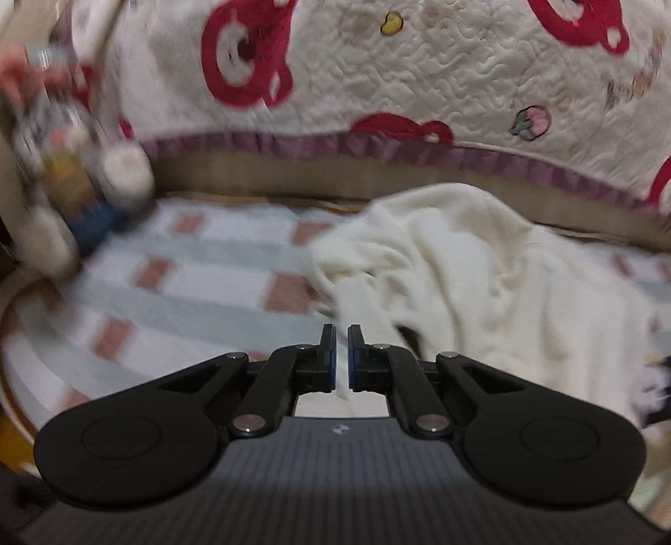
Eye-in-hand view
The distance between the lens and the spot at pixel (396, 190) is 58.0cm.
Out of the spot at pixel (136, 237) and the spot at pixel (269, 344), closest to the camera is the spot at pixel (269, 344).
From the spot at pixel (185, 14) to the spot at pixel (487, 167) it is 62.2cm.
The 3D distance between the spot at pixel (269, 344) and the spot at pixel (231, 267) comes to 15.8cm.
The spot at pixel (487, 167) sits 50.2cm from the camera.
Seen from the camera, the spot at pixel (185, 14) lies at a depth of 37.8cm.
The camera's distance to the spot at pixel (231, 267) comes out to 47.4cm.
